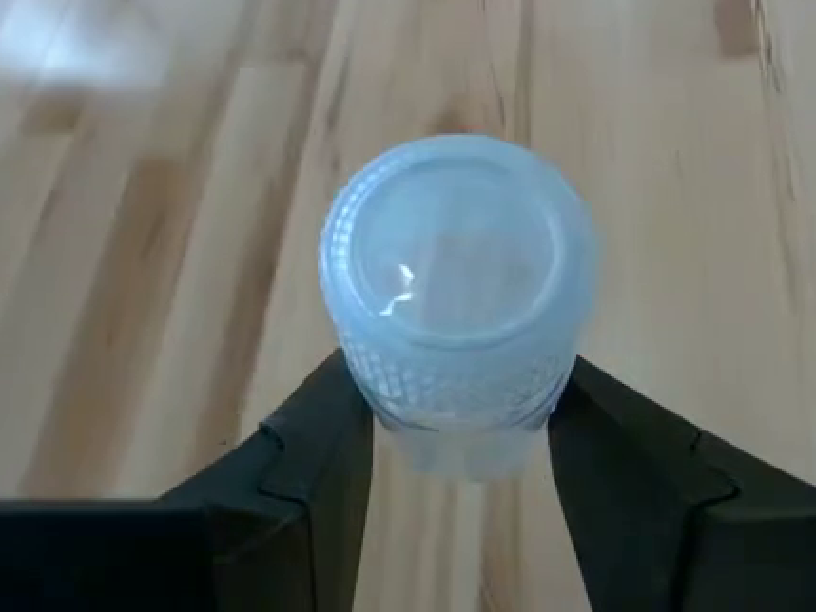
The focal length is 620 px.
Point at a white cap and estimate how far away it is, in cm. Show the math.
Pixel: (457, 240)
Endpoints: (320, 261), (578, 341)
Span in the image = √((578 - 320)² + (341 - 261)²) = 270 px
Real span ≈ 3.4 cm
Distance = focal length · real span / span in the image = 620 · 3.4 / 270 = 7.8 cm
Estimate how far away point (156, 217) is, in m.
0.264
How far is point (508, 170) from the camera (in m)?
0.080
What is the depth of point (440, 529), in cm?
18.1
